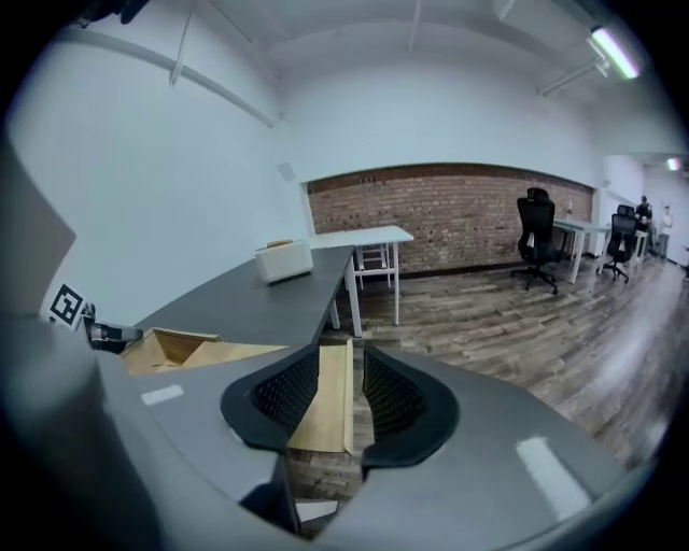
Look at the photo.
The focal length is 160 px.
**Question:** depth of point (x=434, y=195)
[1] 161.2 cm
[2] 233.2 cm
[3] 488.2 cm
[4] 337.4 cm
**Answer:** [1] 161.2 cm

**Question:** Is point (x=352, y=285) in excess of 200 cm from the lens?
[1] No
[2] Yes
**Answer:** [1] No

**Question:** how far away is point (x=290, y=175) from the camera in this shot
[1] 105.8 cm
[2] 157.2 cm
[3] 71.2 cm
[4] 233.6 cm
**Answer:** [2] 157.2 cm

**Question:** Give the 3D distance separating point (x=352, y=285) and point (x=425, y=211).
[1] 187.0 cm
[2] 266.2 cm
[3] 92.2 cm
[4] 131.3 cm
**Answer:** [4] 131.3 cm

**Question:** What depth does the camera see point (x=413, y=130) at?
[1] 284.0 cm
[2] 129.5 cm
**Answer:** [2] 129.5 cm

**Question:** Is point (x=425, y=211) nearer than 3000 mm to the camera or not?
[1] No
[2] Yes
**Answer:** [2] Yes

